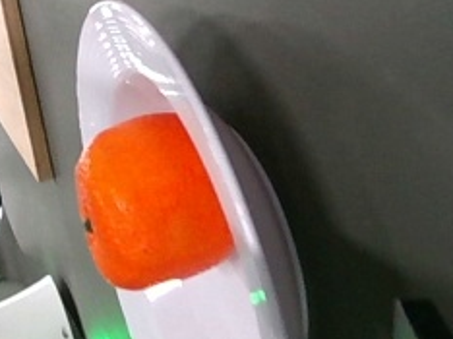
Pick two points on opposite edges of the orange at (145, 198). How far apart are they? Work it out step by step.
Real span ≈ 6.1 cm
Opposite edges: (118, 124), (174, 278)
Span in the image = √((174 - 118)² + (278 - 124)²) = 164 px
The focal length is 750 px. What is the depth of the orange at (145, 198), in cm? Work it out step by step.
Distance = focal length · real span / span in the image = 750 · 6.1 / 164 = 27.9 cm
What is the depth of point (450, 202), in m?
0.180
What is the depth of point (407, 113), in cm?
18.8
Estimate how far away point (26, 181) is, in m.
0.995
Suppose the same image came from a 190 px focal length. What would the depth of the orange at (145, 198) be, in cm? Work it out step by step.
Distance = focal length · real span / span in the image = 190 · 6.1 / 164 = 7.1 cm
